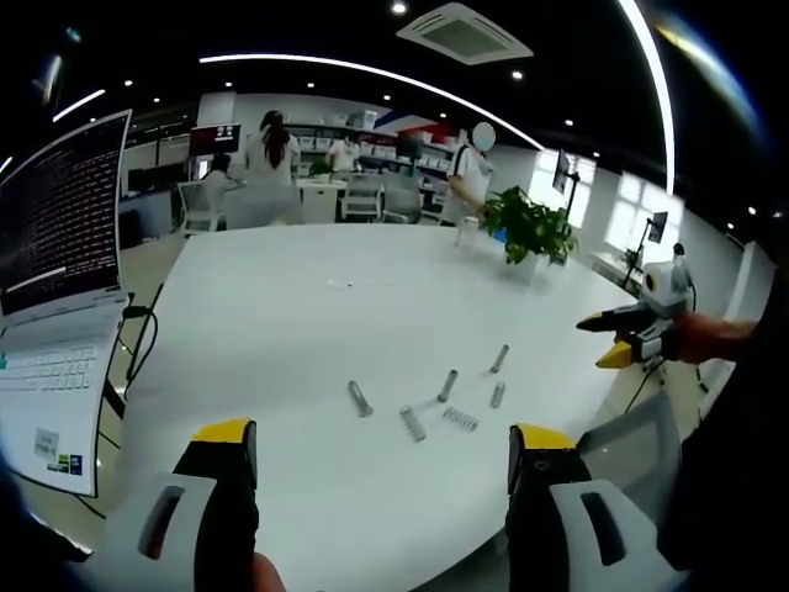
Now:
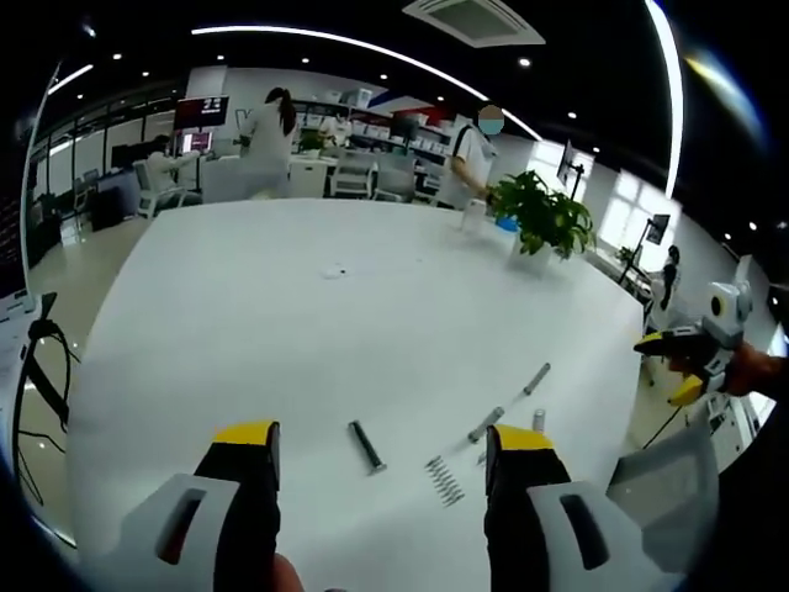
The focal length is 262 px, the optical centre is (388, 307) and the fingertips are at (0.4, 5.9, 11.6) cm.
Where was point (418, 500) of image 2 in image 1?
[396, 438]
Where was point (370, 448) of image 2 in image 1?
[361, 401]
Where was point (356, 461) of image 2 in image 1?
[352, 410]
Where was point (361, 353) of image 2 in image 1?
[361, 343]
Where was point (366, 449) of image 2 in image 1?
[359, 403]
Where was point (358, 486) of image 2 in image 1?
[352, 428]
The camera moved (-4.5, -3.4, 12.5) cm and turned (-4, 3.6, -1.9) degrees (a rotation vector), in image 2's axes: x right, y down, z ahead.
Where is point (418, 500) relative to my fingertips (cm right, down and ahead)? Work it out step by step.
Match in image 1: (396, 438)
Lens distortion: too large to triangulate
Depth by eye ≈ 19.4 cm
Right of the camera ≈ 2.8 cm
Down from the camera ≈ 17.9 cm
From the fingertips = (right, down, depth) - fingertips = (2.8, 17.9, 19.4) - (0.4, 5.9, 11.6) = (2.4, 12.0, 7.8) cm
Is that point where the fingertips would close? no
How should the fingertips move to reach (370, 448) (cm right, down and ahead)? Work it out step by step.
Match in image 1: (361, 401)
Lens distortion: too large to triangulate
Depth by eye ≈ 22.4 cm
Right of the camera ≈ -1.7 cm
Down from the camera ≈ 13.4 cm
From the fingertips = (right, down, depth) - fingertips = (-1.7, 13.4, 22.4) - (0.4, 5.9, 11.6) = (-2.1, 7.5, 10.8) cm
Is that point where the fingertips would close? no
